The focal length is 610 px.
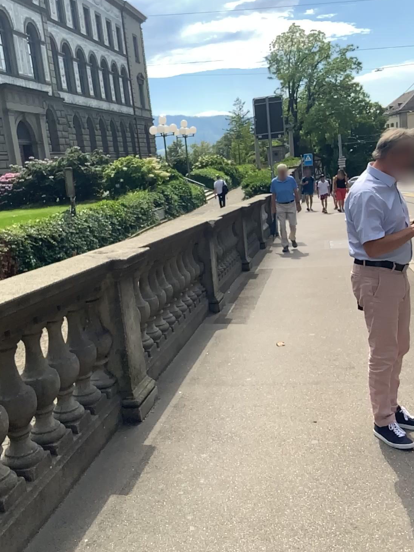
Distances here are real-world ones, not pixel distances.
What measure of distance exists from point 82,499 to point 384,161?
223 cm

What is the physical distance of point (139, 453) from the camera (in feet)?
10.8

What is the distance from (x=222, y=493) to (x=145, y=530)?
441mm

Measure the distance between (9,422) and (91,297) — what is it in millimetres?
1048

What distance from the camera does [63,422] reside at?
3.08 m

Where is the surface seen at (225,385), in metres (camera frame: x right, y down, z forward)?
(0.13, 0.78, 4.30)

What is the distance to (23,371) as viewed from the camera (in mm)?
2802

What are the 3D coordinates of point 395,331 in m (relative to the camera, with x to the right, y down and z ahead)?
(1.00, 0.30, 3.23)

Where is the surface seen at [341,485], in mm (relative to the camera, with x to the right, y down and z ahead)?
(634, 987, 2863)

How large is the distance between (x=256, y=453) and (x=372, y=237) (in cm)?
129

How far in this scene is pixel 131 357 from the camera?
12.5 feet

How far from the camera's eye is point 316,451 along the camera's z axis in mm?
3224

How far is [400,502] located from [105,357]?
1.80 metres

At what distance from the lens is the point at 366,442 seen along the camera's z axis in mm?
3289

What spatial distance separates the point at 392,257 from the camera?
3173 mm

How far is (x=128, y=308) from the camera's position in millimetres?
3779

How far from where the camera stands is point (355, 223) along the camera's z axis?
316 cm
